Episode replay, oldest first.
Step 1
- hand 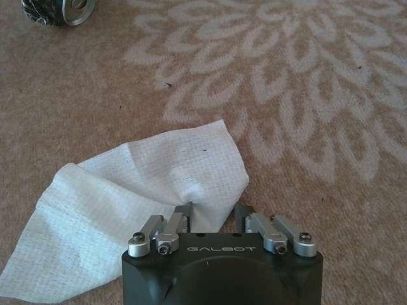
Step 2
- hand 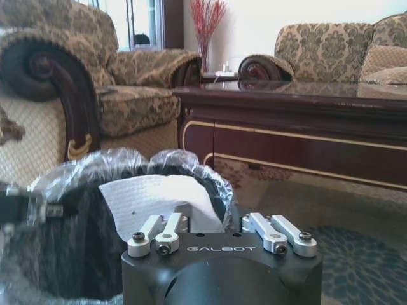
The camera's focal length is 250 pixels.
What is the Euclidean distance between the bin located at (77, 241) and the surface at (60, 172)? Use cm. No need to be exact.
The distance from the bin located at (77, 241) to the surface at (60, 172) is 9 cm.
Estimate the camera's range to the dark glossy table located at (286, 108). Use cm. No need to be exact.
The camera is separated from the dark glossy table located at (286, 108) by 62 cm.
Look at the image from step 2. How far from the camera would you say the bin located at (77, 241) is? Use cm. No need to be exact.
The estimated depth of the bin located at (77, 241) from the camera is 30 cm.
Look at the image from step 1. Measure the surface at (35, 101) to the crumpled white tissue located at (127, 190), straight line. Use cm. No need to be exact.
As the crow flies, the surface at (35, 101) to the crumpled white tissue located at (127, 190) is 17 cm.
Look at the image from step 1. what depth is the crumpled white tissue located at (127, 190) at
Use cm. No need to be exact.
From where the picture was taken, the crumpled white tissue located at (127, 190) is about 21 cm away.
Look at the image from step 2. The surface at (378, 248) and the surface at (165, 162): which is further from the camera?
From the camera's viewpoint, the farther of the surface at (378, 248) and the surface at (165, 162) is the surface at (378, 248).
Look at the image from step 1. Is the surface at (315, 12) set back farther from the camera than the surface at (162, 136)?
Yes
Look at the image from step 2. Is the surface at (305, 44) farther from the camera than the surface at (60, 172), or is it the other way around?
Of the surface at (305, 44) and the surface at (60, 172), the camera is farther from the surface at (305, 44).
